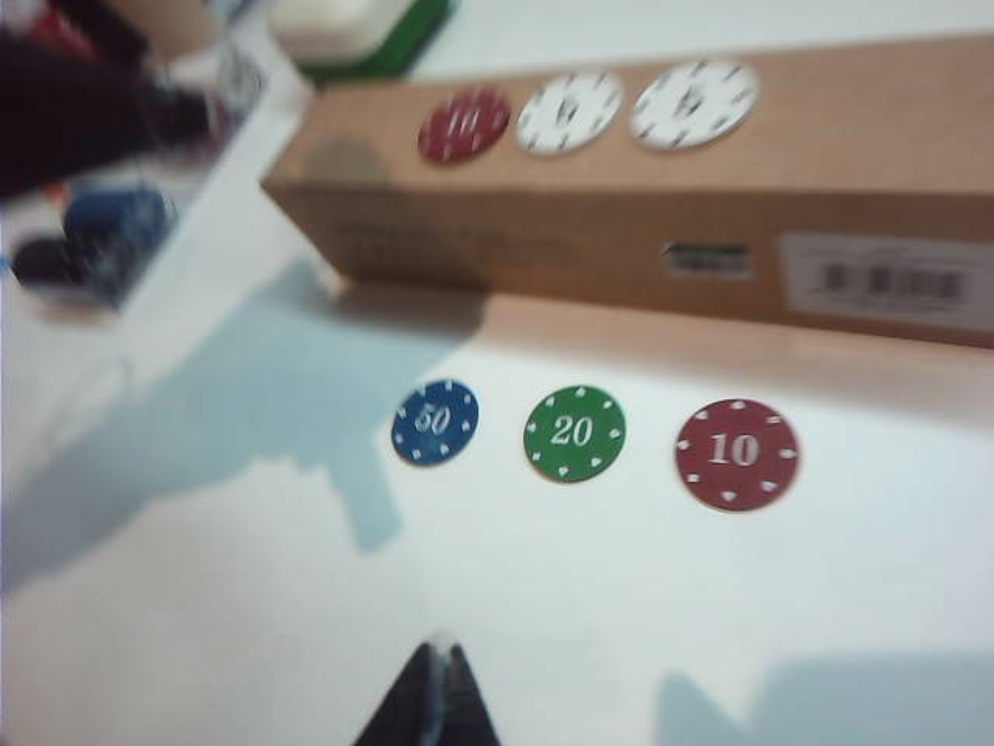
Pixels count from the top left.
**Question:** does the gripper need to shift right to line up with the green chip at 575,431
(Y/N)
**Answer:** Y

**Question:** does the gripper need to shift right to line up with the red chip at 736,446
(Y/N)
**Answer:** Y

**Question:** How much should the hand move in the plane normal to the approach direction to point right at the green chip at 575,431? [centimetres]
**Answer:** 3.1 centimetres right, 7.1 centimetres down

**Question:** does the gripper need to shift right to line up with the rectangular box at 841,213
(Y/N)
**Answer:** Y

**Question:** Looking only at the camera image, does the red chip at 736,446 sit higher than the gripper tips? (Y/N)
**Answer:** Y

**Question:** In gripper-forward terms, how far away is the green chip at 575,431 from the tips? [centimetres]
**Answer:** Roughly 14.5 centimetres

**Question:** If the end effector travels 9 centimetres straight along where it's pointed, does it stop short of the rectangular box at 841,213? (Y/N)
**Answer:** Y

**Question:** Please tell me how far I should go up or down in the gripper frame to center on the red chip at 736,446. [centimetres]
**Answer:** 5.9 centimetres down

